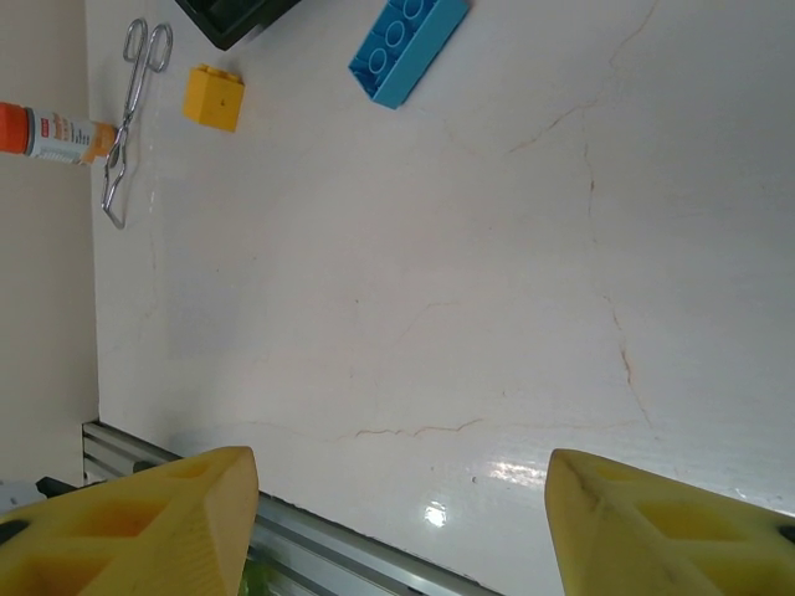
<question>To stop the blue lego at (413, 30) from being pushed sideways into the yellow lego at (214, 98), which side of the blue lego at (413, 30) should a stopper go on, right or left, as the camera sees it?
A) right
B) left</question>
<answer>B</answer>
<question>Would it be wrong to say the gripper is to the right of the yellow lego at (214, 98) in the wrist camera image?
A) no
B) yes</question>
<answer>A</answer>
